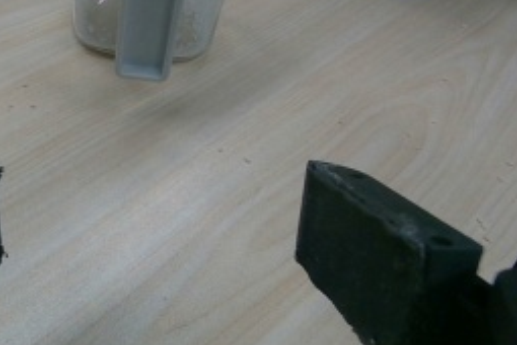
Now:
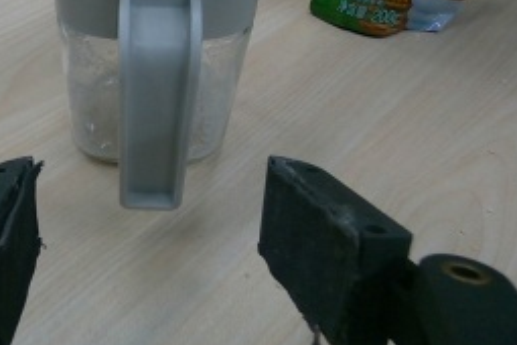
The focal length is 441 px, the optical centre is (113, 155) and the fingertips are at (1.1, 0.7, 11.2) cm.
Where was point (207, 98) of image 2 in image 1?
out of view
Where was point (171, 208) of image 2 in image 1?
[159, 79]
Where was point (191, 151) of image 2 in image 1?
[181, 48]
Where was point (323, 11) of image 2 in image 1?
out of view
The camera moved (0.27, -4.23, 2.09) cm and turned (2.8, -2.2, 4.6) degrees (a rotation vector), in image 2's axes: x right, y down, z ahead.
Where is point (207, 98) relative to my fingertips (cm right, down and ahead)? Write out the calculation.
Match in image 1: out of view, so can't triangulate
Depth ≈ 17.6 cm
Right of the camera = (x − centre x) × depth / focal length = (207 − 113) × 17.6 / 441 = 3.8 cm
Down from the camera = (y − centre y) × depth / focal length = (98 − 155) × 17.6 / 441 = -2.3 cm
Offset = (right, down, depth) − fingertips = (3.8, -2.3, 17.6) − (1.1, 0.7, 11.2) = (2.7, -3.0, 6.4) cm
Between the fingers? no
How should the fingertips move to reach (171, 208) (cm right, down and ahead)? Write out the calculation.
Match in image 1: (159, 79)
Lens distortion: small
Corrected for the turn = (159, 79) rotated by (-2.8, 2.2, -4.6) degrees = (170, 97)
Shift in y = 97 − 208 = -111 px
Pixels from centre = 97 − 155 = -58 px
Depth = (focal length × move down − pixels from centre × move ahead) / shift = (441 × (-4.23) − (-58) × 2.09) / (-111) = (-1865.43 − (-121.22)) / (-111) = -1744.21 / (-111) = 15.7 cm
Right of the camera = (x − centre x) × depth / focal length = (171 − 113) × 15.7 / 441 = 2.1 cm
Down from the camera = (y − centre y) × depth / focal length = (208 − 155) × 15.7 / 441 = 1.9 cm
Offset = (right, down, depth) − fingertips = (2.1, 1.9, 15.7) − (1.1, 0.7, 11.2) = (1.0, 1.2, 4.5) cm
Between the fingers? no
